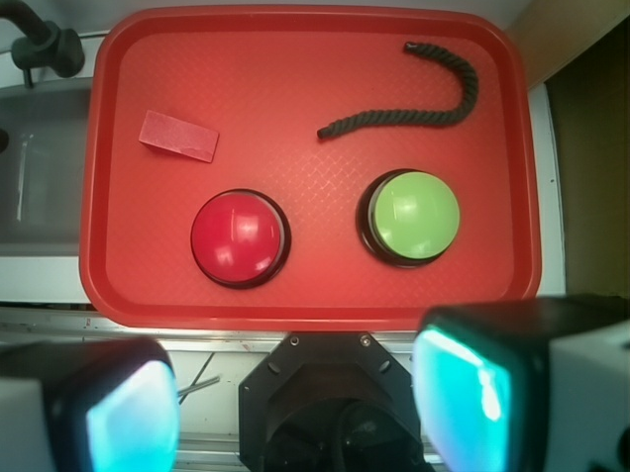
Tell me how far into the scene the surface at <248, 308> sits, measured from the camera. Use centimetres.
28.5 centimetres
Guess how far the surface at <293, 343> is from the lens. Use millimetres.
273 millimetres
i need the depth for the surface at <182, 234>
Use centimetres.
28.8 centimetres
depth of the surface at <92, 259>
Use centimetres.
27.4 centimetres
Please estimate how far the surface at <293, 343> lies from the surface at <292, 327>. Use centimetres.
1.4 centimetres
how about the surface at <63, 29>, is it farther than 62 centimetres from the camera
No
